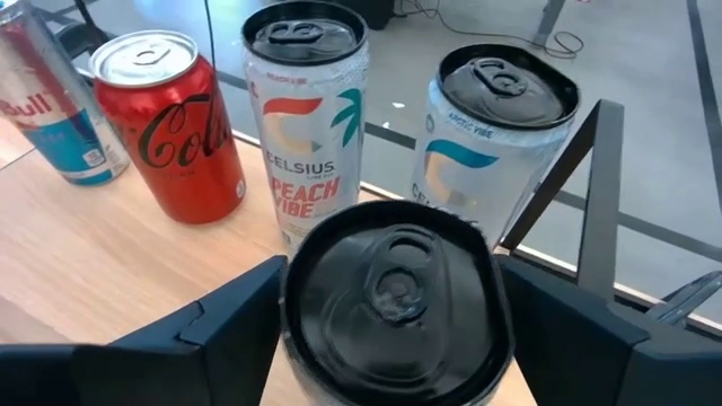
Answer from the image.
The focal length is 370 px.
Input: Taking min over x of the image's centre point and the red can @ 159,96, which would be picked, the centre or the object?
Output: the object
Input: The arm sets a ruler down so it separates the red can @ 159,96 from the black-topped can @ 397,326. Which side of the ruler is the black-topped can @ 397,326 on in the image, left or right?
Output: right
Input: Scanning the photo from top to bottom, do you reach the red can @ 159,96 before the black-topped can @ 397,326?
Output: yes
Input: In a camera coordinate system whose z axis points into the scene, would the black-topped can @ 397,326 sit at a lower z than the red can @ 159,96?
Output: yes
